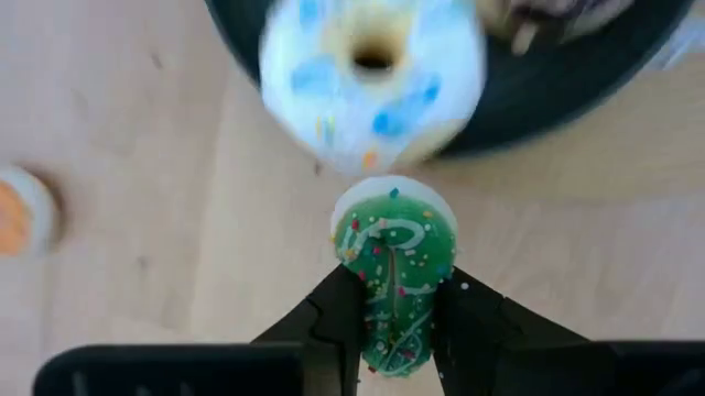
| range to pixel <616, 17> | 5.0 inches |
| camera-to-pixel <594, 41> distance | 5.1 inches |
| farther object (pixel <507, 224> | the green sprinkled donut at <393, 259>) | pixel <507, 224> |
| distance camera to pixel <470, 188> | 6.6 inches |
